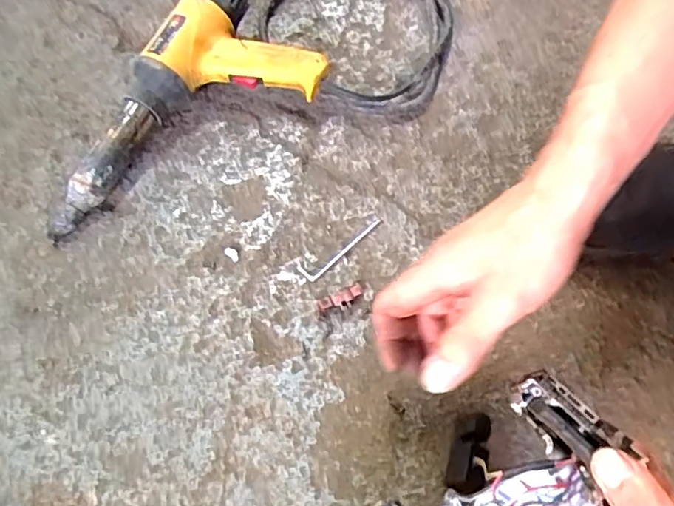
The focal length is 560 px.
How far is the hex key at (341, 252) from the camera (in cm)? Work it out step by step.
Opposite edges: (296, 269), (381, 222)
Real size ≈ 8.6 cm
Size in pixels = √((381 − 296)² + (269 − 222)²) = 97 px
Distance = focal length × real size / size in pixels = 560 × 8.6 / 97 = 49.6 cm
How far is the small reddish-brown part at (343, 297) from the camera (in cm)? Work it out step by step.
Opposite edges: (318, 309), (363, 289)
Real size ≈ 4.2 cm
Size in pixels = √((363 − 318)² + (309 − 289)²) = 49 px
Distance = focal length × real size / size in pixels = 560 × 4.2 / 49 = 48.0 cm
